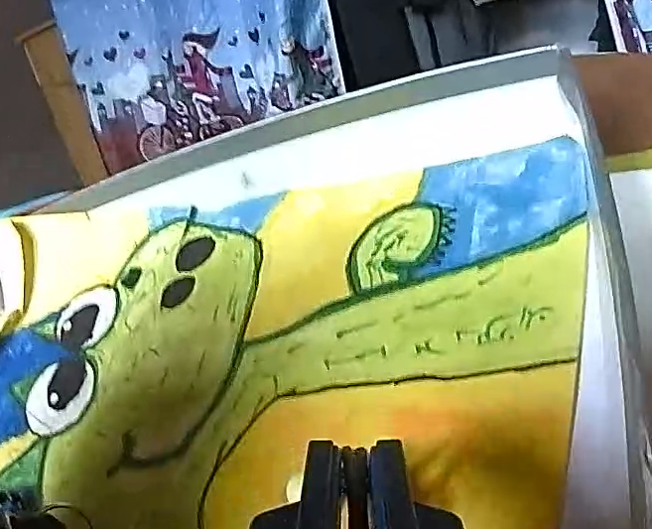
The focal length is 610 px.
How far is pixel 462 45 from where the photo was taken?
0.957 m

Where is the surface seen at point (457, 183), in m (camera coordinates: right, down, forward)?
(0.049, -0.031, 0.222)

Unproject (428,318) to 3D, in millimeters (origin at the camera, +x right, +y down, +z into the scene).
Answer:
(32, 17, 192)

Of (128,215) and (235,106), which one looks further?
(235,106)

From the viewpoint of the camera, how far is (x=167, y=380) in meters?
0.236

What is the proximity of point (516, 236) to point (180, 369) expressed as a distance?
5.44 inches

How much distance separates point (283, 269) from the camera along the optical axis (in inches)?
9.56

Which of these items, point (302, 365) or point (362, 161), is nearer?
point (302, 365)

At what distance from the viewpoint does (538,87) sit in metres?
0.211

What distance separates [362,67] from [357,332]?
0.844 metres

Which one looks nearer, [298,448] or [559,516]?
[559,516]

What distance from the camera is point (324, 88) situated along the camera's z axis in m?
0.990

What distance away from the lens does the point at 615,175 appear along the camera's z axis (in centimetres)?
19.6

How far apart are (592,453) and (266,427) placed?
105mm

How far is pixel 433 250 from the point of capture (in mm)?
210

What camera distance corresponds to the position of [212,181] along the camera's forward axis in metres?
0.293

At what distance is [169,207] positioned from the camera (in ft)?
1.017

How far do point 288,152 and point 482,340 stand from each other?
0.436 feet

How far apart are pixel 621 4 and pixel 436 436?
0.771m

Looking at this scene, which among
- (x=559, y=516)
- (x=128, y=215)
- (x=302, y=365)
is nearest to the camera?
(x=559, y=516)

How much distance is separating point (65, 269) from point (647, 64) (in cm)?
34.1

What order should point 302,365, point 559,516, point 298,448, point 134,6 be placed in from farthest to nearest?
point 134,6, point 302,365, point 298,448, point 559,516

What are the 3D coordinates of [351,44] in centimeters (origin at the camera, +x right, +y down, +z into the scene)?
(4.0, -35.9, 95.0)
